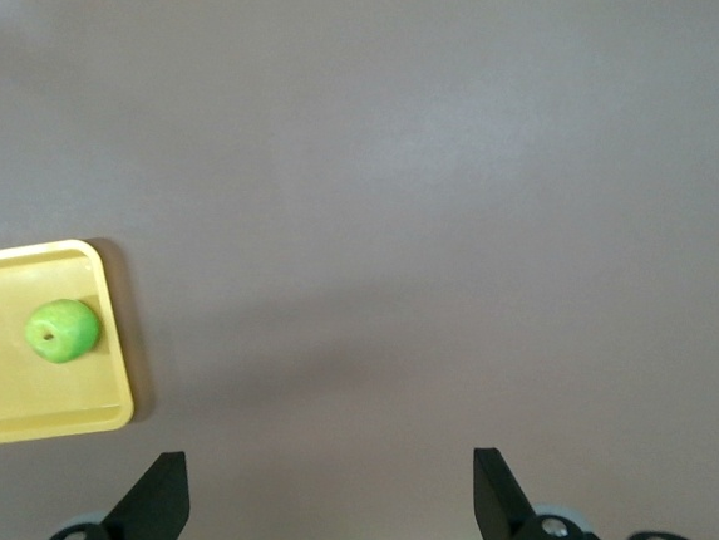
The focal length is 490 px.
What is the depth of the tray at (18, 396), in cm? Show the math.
Real size ~ 26.4 cm
Opposite edges: (25, 246), (47, 435)
Size in pixels = sqrt((47 - 25)**2 + (435 - 246)**2) = 190 px
Distance = focal length * real size / size in pixels = 490 * 26.4 / 190 = 68.1 cm
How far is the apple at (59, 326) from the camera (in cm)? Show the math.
Real size ~ 7.7 cm
Opposite edges: (40, 307), (84, 352)
Size in pixels = sqrt((84 - 40)**2 + (352 - 307)**2) = 63 px
Distance = focal length * real size / size in pixels = 490 * 7.7 / 63 = 59.9 cm
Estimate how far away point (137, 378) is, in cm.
67.8
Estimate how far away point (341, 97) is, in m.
0.602
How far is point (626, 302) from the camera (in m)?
0.618
